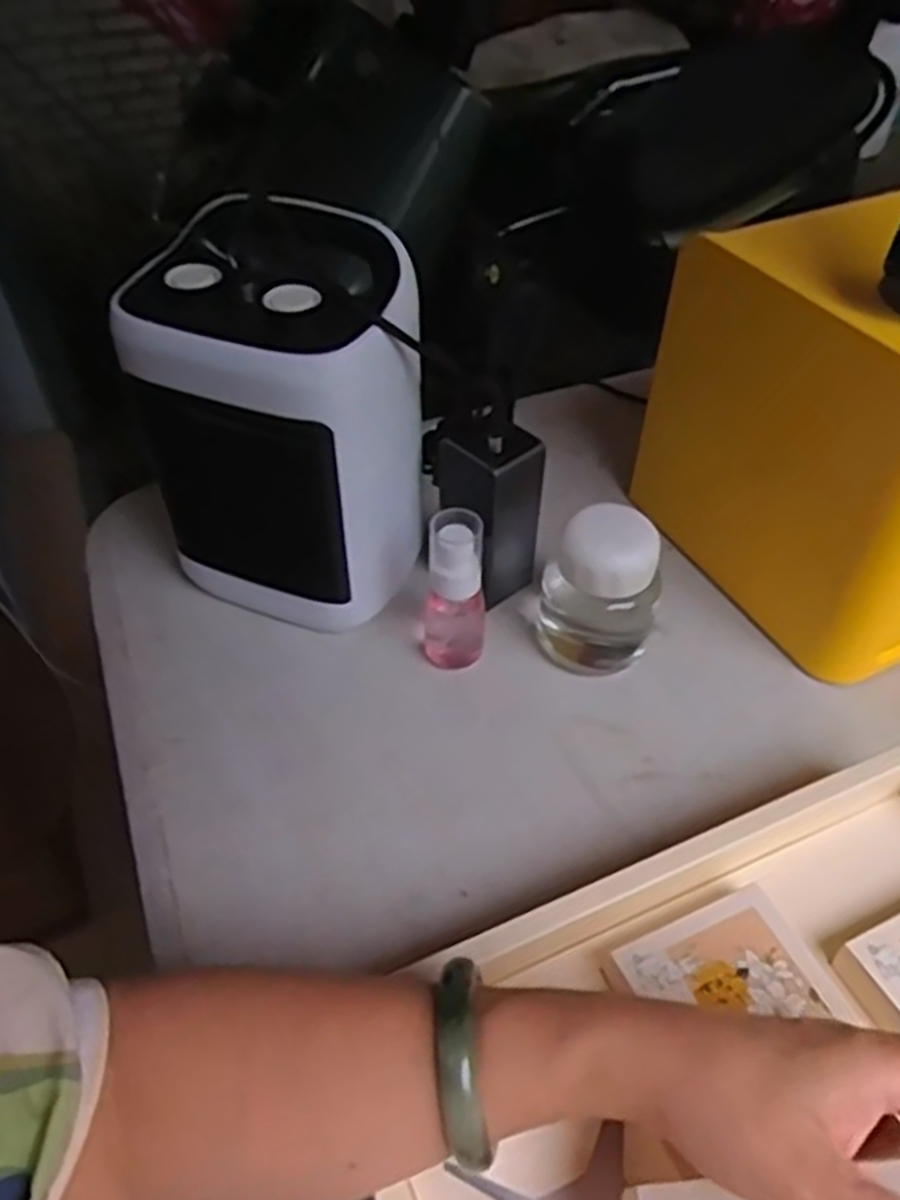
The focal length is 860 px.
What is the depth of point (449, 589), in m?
0.535
